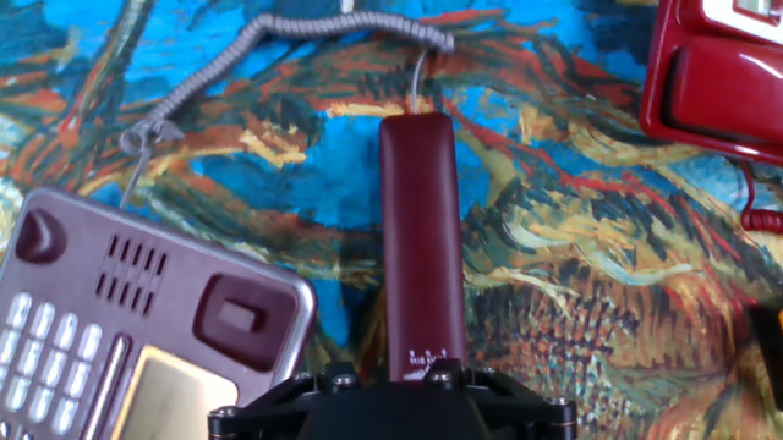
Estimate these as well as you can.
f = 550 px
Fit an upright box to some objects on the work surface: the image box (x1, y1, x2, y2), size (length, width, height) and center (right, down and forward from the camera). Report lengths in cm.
- gray coiled cord: [119, 11, 455, 208], [22.9, 7.6, 3.5], [-7.8, -9.5, 35.6] cm

